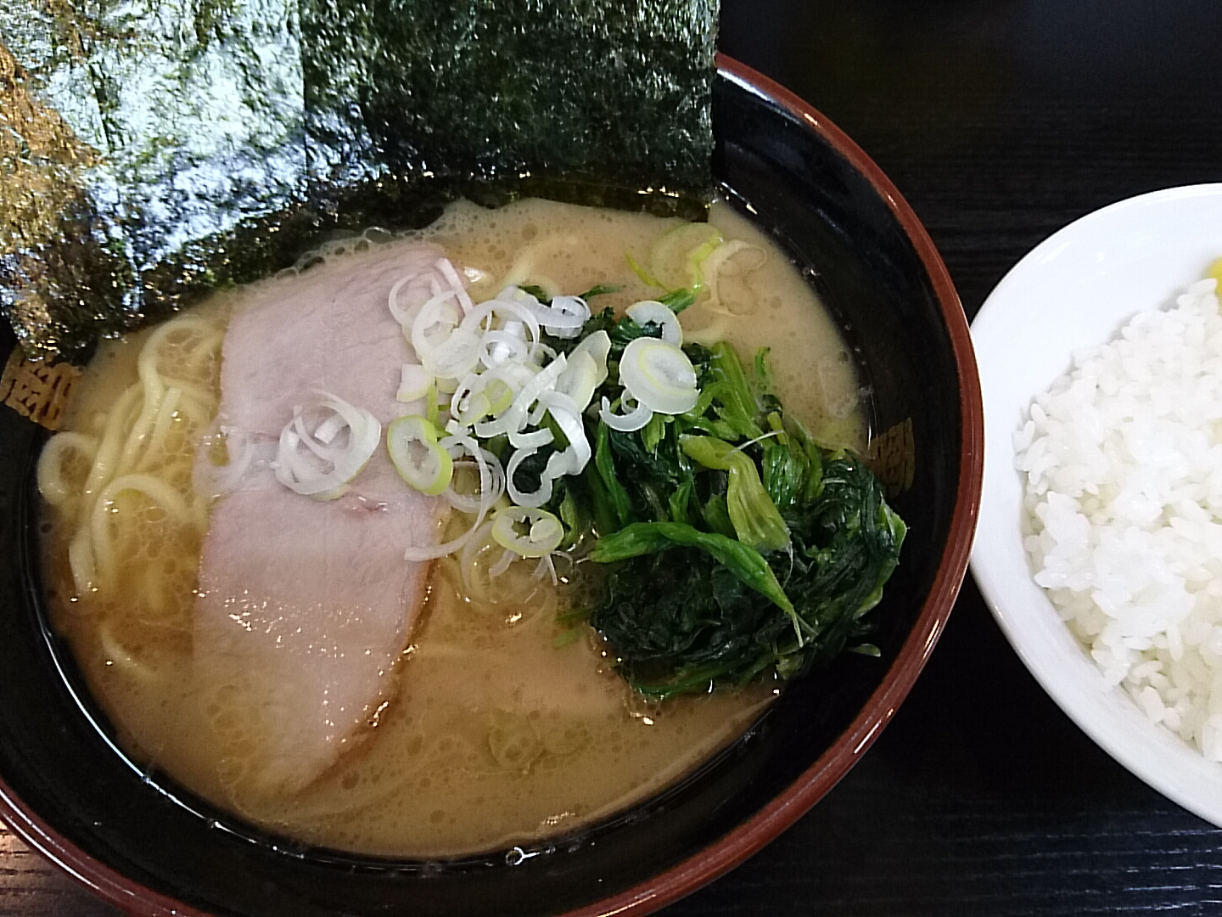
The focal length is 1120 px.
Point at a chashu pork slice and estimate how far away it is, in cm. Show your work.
Position in the image: (307, 552)
Endpoints: (273, 791), (337, 263)
Span in the image = sqrt((337 - 273)^2 + (791 - 263)^2) = 532 px
Physical span: about 10.5 cm
Distance = focal length * physical span / span in the image = 1120 * 10.5 / 532 = 22.1 cm
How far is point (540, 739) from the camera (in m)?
0.206
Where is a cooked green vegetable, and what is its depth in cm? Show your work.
Position in the image: (727, 531)
Endpoints: (610, 309), (799, 674)
Span in the image = sqrt((799 - 610)^2 + (674 - 309)^2) = 411 px
Physical span: about 7.5 cm
Distance = focal length * physical span / span in the image = 1120 * 7.5 / 411 = 20.4 cm
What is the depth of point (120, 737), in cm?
20.4
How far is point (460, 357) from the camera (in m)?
0.228
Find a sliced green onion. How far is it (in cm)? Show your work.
Position in the image: (325, 447)
Endpoints: (284, 485), (364, 410)
Span in the image = sqrt((364 - 284)^2 + (485 - 410)^2) = 110 px
Physical span: about 2.2 cm
Distance = focal length * physical span / span in the image = 1120 * 2.2 / 110 = 22.4 cm
